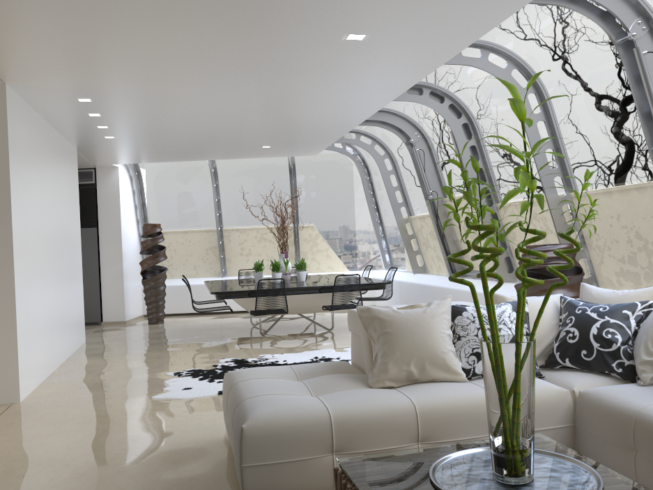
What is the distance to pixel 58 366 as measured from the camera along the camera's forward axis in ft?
24.1

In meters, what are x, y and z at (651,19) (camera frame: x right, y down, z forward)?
(2.44, -1.70, 4.62)

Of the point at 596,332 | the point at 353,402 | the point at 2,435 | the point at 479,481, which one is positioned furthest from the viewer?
the point at 2,435

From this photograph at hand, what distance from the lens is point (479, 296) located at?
7.87 meters

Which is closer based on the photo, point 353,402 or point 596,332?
point 353,402

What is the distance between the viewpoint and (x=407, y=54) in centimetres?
524

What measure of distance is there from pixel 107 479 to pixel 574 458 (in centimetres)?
261

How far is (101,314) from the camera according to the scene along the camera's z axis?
37.5ft

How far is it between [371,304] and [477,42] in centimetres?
703

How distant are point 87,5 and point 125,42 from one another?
710mm

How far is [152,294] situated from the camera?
36.4 feet

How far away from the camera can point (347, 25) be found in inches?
177

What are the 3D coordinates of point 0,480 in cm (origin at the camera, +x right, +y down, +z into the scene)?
(-194, 140, 369)

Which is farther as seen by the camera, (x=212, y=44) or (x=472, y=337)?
(x=212, y=44)

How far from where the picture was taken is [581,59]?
5.53 m

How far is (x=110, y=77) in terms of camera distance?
5591 mm

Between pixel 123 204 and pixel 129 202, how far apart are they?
390mm

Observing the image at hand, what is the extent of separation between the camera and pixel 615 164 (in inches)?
221

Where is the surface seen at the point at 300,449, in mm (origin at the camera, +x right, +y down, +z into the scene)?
(-131, 1014, 3058)

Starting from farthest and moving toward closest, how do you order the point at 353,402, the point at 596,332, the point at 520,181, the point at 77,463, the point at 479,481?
1. the point at 77,463
2. the point at 596,332
3. the point at 353,402
4. the point at 520,181
5. the point at 479,481

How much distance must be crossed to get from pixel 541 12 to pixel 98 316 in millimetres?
9247

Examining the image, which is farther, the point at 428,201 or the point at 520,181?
the point at 428,201

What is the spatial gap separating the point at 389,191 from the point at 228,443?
7.16 metres
